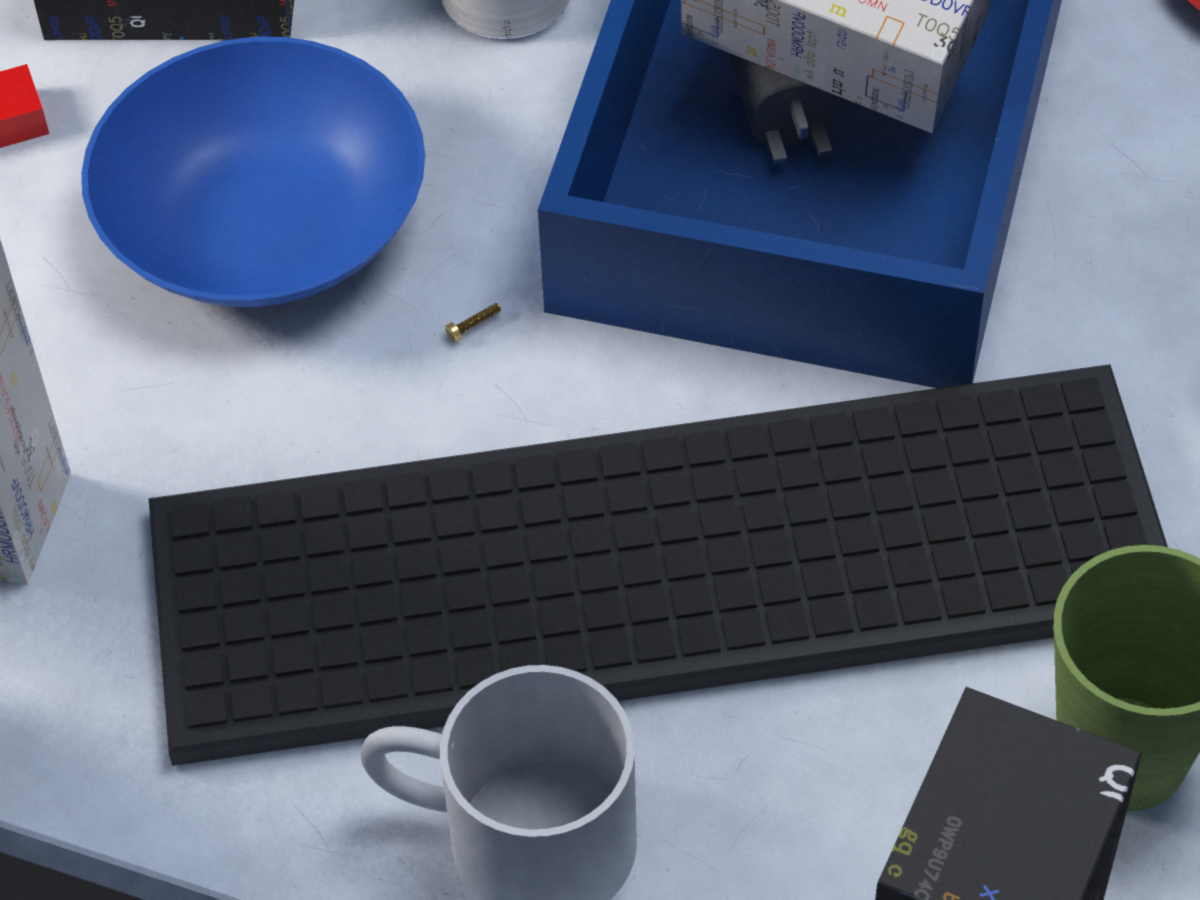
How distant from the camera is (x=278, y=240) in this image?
4.581 feet

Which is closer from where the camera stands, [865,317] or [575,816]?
[575,816]

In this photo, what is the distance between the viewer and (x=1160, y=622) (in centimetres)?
120.3

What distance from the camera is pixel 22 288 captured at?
4.556 ft

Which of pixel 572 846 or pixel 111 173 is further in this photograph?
pixel 111 173

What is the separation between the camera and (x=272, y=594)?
126.9 cm

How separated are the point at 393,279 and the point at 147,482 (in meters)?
0.155

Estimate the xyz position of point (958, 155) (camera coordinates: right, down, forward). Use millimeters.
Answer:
(172, -141, 1418)

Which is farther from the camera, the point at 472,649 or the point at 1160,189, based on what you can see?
the point at 1160,189

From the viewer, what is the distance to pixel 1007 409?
1315 millimetres

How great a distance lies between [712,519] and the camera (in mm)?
1285

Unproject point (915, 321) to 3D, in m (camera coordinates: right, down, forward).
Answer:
(0.139, -0.057, 1.308)

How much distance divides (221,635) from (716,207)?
0.323 m

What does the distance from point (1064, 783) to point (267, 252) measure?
0.515m

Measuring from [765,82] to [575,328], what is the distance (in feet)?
0.490

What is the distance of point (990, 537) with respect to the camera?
4.200 ft

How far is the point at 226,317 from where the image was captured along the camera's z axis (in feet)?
4.514

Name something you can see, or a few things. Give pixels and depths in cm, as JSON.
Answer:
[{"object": "bowl", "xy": [253, 170], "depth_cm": 142.1}, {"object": "keyboard", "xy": [639, 558], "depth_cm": 127.5}]
